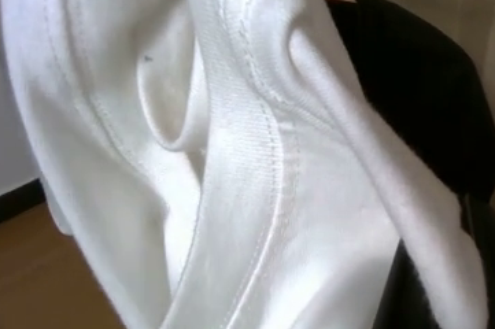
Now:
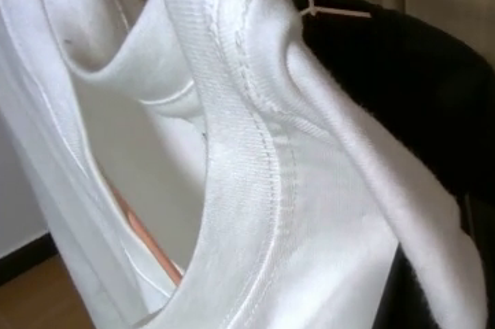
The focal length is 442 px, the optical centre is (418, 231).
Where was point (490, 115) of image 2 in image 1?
[465, 110]
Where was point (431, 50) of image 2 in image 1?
[410, 39]
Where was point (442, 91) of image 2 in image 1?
[419, 82]
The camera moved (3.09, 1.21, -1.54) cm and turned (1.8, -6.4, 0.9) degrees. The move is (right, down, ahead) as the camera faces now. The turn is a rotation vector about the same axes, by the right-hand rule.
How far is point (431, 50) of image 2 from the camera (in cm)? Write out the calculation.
Match in image 1: (410, 39)
Lens distortion: small
Without the rotation = (410, 39) rotated by (-1.8, 6.4, -0.9) degrees = (456, 54)
Disparity in x = 456 - 431 = 25 px
Pixels from centre = 456 - 418 = 38 px
Depth = (focal length * move right - pixels from centre * move ahead) / disparity = (442 * 3.09 - 38 * (-1.54)) / 25 = (1365.78 - (-58.52)) / 25 = 1424.3 / 25 = 57.0 cm
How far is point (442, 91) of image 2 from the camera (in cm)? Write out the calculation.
Match in image 1: (419, 82)
Lens distortion: small
Without the rotation = (419, 82) rotated by (-1.8, 6.4, -0.9) degrees = (466, 96)
Disparity in x = 466 - 442 = 24 px
Pixels from centre = 466 - 418 = 48 px
Depth = (focal length * move right - pixels from centre * move ahead) / disparity = (442 * 3.09 - 48 * (-1.54)) / 24 = (1365.78 - (-73.92)) / 24 = 1439.7 / 24 = 60.0 cm
